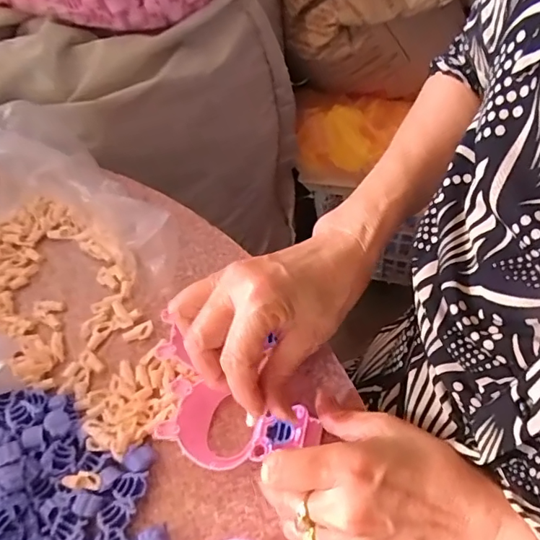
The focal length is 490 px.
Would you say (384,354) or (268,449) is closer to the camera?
(268,449)

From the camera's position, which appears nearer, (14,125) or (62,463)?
(62,463)

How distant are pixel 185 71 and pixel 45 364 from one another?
0.350 meters

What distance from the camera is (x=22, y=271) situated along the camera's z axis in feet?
1.466

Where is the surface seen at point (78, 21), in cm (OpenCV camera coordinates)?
(-19.0, -25.3, 54.0)

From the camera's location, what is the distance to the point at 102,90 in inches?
21.53

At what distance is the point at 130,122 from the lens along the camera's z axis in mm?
543

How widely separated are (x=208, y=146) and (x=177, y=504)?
441 mm

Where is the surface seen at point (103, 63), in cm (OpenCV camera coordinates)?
(-16.7, -21.3, 54.2)

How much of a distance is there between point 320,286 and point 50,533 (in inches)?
8.84

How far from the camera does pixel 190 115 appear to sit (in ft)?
1.921

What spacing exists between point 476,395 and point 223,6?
1.786 feet

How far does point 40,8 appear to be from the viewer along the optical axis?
0.543 m

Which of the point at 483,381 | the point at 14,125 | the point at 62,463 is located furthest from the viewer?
the point at 14,125

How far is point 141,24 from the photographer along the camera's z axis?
0.557 m

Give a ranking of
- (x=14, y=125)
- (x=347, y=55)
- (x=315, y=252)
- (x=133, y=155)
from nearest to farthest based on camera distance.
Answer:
(x=315, y=252) → (x=14, y=125) → (x=133, y=155) → (x=347, y=55)

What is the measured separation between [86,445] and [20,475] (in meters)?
0.039

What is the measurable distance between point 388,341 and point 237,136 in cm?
37.7

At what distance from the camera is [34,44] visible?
0.523 metres

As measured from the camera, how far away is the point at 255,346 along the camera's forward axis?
271 millimetres

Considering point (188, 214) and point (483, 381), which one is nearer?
point (483, 381)

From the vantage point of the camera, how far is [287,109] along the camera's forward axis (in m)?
0.760

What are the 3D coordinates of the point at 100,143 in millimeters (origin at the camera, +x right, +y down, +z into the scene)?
(-168, -129, 536)
